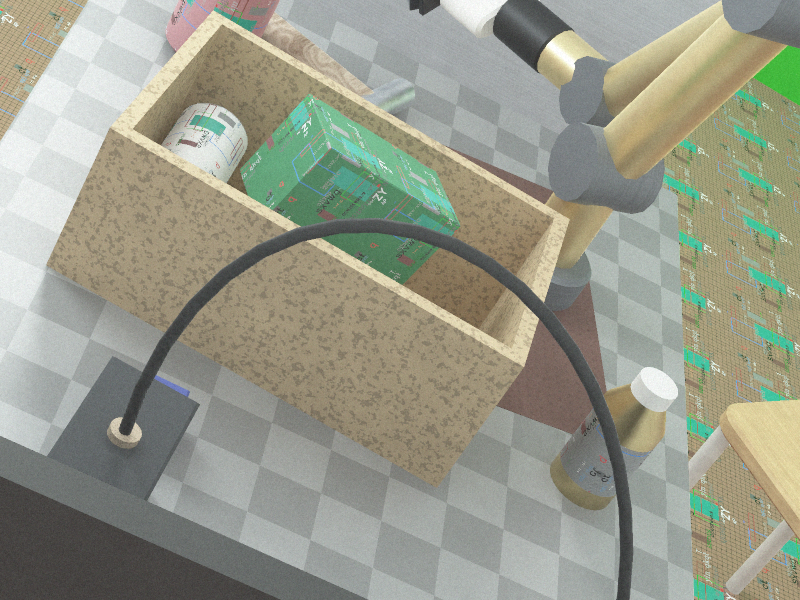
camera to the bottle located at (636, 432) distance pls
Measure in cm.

It's about 114.1 cm away.

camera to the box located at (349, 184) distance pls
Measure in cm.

It's about 108.3 cm away.

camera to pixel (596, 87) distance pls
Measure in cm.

It's about 142.0 cm away.

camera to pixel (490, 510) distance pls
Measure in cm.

It's about 113.4 cm away.

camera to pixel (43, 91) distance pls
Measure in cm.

It's about 124.7 cm away.

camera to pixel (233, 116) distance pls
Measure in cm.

It's about 119.1 cm away.

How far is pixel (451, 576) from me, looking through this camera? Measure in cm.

106.8 cm from the camera.

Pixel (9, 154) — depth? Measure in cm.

Around 117.3 cm.

